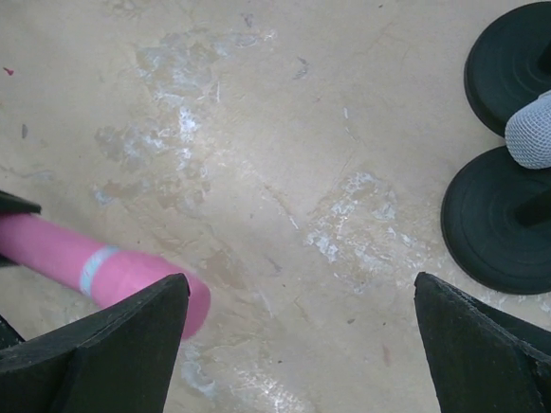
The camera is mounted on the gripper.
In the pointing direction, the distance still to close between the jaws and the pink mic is seven centimetres.
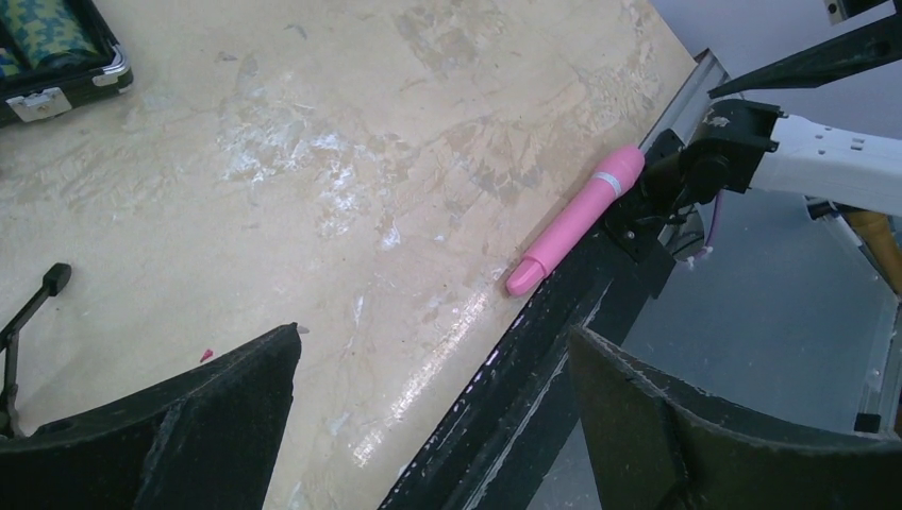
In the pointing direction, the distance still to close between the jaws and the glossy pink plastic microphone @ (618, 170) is thirty-two centimetres.
